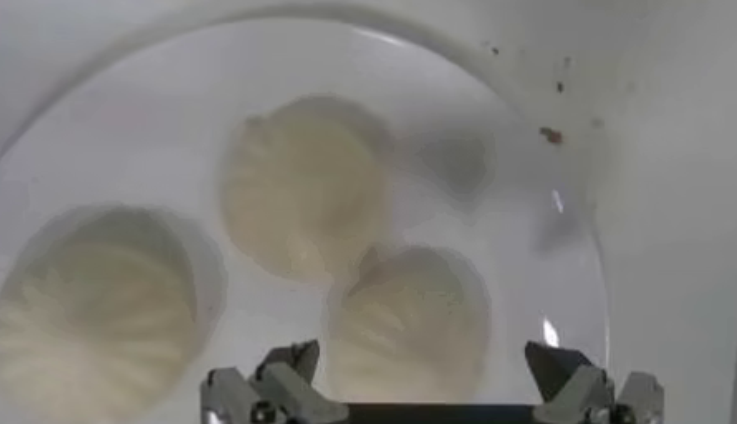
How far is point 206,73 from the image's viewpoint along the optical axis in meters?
0.264

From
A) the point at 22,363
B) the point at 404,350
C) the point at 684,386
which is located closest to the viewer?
the point at 22,363

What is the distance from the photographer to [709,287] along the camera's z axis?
1.070 ft

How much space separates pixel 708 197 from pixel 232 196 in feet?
0.932

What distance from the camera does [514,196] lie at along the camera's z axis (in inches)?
11.49

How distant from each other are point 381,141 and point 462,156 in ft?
0.143

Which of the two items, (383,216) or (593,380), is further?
(383,216)

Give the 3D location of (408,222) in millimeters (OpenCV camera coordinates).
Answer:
(21, 6, 291)

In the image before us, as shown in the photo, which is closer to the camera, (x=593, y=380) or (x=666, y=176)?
(x=593, y=380)

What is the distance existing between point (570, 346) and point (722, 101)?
18.9 centimetres

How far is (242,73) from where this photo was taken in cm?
26.8

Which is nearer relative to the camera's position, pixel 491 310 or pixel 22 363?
pixel 22 363

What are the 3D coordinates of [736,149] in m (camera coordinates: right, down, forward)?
(0.234, -0.040, 0.336)

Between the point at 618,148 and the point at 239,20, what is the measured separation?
22.6 cm

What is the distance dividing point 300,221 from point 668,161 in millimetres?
226

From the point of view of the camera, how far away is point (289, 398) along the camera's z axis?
6.27 inches

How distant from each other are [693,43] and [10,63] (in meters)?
0.380

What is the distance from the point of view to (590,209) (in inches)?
12.44

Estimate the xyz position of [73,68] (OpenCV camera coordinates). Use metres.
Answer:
(-0.141, -0.068, 0.272)

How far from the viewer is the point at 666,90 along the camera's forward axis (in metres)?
0.330

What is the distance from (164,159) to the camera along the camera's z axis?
26.6 centimetres

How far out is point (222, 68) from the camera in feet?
0.870

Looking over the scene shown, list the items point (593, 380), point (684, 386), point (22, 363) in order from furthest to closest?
point (684, 386)
point (22, 363)
point (593, 380)
